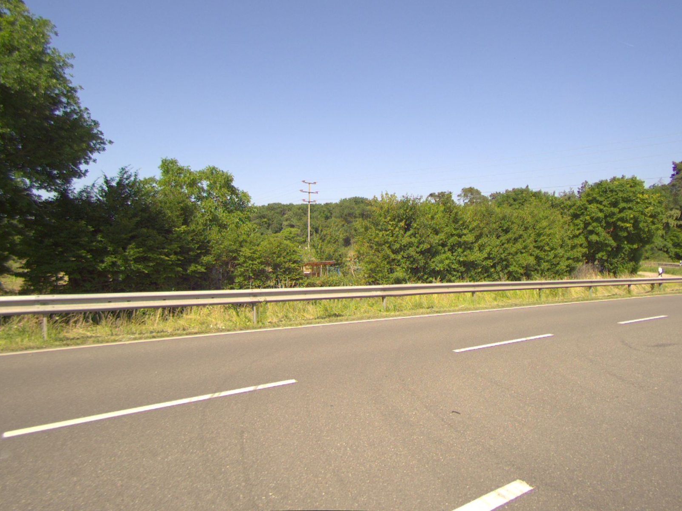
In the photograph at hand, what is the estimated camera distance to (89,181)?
16570 mm

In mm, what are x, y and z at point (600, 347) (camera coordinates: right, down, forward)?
(4381, 1505, 7284)

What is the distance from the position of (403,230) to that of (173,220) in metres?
13.7

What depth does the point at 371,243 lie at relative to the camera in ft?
84.8

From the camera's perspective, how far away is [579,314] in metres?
11.7

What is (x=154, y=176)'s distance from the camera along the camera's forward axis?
2407cm

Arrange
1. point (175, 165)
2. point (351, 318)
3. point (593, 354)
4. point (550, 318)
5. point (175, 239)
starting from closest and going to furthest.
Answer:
point (593, 354) → point (351, 318) → point (550, 318) → point (175, 239) → point (175, 165)

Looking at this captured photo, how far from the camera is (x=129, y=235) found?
16609 millimetres

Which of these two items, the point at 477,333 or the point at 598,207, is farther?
the point at 598,207

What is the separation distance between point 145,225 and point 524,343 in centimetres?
1524

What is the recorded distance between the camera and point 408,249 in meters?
24.4

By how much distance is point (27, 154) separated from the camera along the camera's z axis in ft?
43.6

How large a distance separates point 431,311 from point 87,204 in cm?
1301

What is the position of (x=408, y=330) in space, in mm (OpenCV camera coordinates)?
(1315, 1432, 8354)

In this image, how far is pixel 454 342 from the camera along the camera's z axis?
7.48 meters

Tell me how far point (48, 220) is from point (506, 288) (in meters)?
19.2

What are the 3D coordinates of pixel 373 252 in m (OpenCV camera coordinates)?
(1.78, -0.16, 23.64)

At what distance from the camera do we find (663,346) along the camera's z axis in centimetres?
754

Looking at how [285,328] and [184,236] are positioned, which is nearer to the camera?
[285,328]

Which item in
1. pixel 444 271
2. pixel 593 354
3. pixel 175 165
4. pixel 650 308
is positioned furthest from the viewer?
pixel 444 271

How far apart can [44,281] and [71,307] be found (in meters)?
9.93

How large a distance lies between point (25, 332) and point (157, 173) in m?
17.6

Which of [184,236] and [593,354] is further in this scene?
[184,236]
